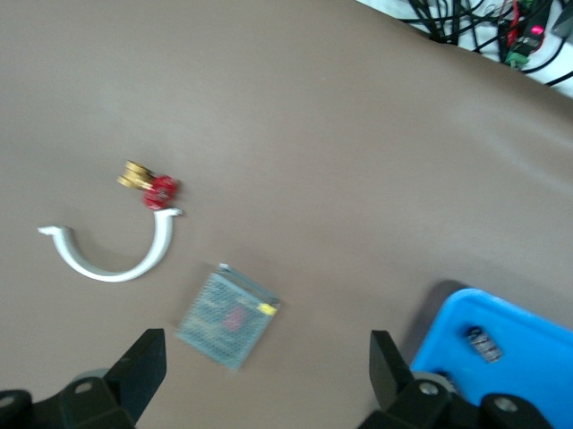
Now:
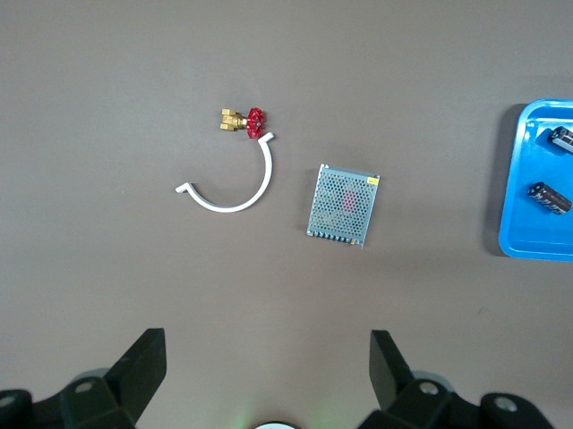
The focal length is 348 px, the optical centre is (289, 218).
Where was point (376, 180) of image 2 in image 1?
[271, 308]
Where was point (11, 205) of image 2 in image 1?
out of view
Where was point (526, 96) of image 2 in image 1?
[465, 274]
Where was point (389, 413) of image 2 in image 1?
on the gripper
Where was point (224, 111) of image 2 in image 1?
[129, 164]
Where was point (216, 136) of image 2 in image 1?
[115, 186]
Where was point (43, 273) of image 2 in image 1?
out of view
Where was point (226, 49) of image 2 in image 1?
[163, 97]
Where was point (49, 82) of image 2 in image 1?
out of view
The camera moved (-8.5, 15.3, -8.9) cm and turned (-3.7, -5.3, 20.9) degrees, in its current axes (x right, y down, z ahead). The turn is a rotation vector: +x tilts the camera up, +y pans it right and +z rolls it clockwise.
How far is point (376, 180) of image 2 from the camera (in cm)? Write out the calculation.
Same point in image 1: (271, 308)
Lens distortion: small
With the camera's turn undone = (271, 308) rotated by (3.7, 5.3, -20.9) degrees = (331, 280)
Disparity in y = 280 − 180 = 100 px
Pixels from centre = 280 − 218 = 62 px
Depth = (focal length × move down − pixels from centre × move ahead) / disparity = (348 × 15.3 − 62 × (-8.9)) / 100 = (5324.4 − (-551.8)) / 100 = 5876.2 / 100 = 58.8 cm
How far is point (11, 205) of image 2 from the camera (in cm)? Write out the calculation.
Same point in image 1: out of view, so can't triangulate
Estimated depth ≈ 66.2 cm
